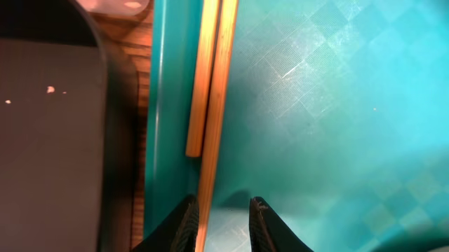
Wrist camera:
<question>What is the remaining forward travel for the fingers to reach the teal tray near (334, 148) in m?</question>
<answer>0.020 metres</answer>
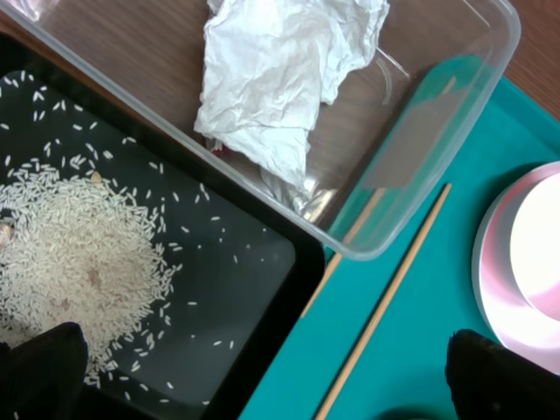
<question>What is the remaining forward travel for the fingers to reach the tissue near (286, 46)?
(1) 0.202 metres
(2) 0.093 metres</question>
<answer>1</answer>
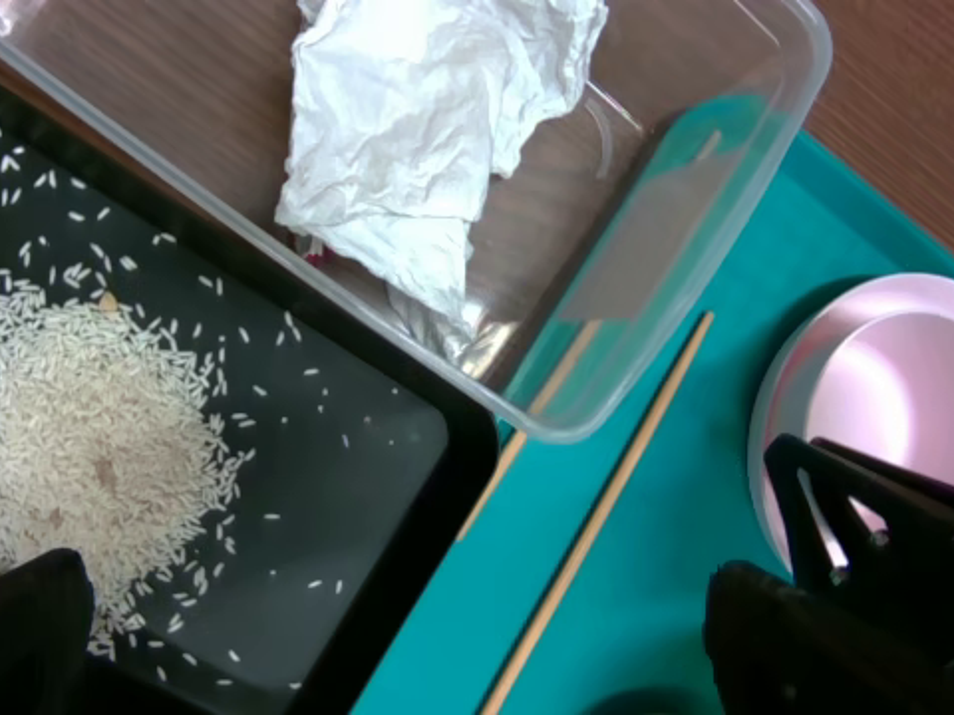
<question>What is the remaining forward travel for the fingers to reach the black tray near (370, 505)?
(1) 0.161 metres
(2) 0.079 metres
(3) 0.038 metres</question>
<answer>1</answer>
